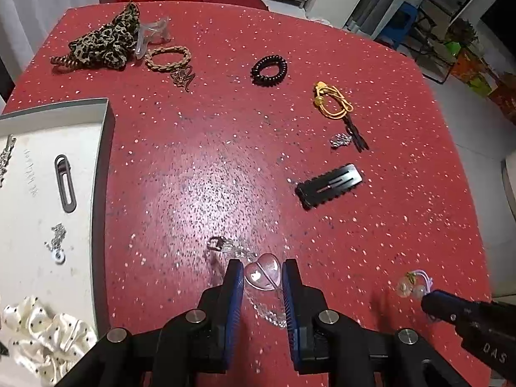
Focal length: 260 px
Relative to where the grey-rimmed white tray @ (103, 166) is in the frame, is the leopard scrunchie up or down?
up
On the image's horizontal axis, does the black scalloped clip @ (330, 186) fall left or right of the leopard scrunchie?
right
Without touching the camera, which way should the grey clip @ (65, 184) be moved sideways so that it's centred horizontally in the frame?
right
Toward the leopard scrunchie in the image: is the black scalloped clip @ (330, 186) moved up or down?
up
Which way, left or right, should the black scalloped clip @ (330, 186) be dragged across the image to reach the grey-rimmed white tray @ (103, 166)?
left
The leopard scrunchie won't move. To reach it, does the grey clip @ (65, 184) go up or down in the image?
up
Quick one: the black scalloped clip @ (330, 186) narrower than 0.7 inches?
no
